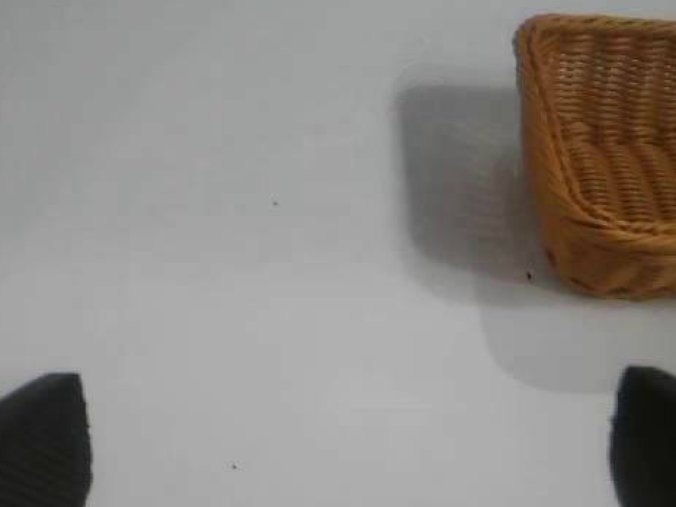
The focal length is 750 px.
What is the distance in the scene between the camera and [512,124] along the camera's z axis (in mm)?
552

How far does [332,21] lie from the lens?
618mm

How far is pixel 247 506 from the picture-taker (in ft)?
1.18

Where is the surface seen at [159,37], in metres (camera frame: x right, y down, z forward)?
(-0.138, -0.167, 0.590)

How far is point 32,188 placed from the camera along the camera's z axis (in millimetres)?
482

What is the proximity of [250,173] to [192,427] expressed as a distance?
0.614ft

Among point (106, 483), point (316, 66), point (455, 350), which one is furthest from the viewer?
point (316, 66)

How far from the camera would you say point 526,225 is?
0.49 metres

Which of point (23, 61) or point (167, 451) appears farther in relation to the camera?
point (23, 61)

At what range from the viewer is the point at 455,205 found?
49.7 cm

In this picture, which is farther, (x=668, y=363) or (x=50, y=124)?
(x=50, y=124)

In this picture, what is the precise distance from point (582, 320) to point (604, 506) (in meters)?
0.11

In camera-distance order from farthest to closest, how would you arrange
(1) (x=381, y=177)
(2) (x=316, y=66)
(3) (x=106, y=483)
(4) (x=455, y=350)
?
(2) (x=316, y=66) > (1) (x=381, y=177) > (4) (x=455, y=350) > (3) (x=106, y=483)

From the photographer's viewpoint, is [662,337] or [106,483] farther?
[662,337]

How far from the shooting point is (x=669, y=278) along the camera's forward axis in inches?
15.71

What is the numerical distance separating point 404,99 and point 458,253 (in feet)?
0.49

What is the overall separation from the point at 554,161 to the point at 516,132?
147mm

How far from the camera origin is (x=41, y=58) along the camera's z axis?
0.56 metres

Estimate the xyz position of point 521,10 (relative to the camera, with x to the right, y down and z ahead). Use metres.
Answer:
(0.157, -0.208, 0.644)

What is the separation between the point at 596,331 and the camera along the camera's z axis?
0.44 meters

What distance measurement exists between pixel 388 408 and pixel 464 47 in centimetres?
33.4

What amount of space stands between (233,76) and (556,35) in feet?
0.77

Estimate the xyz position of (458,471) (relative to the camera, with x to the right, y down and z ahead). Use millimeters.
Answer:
(61, 111, 378)
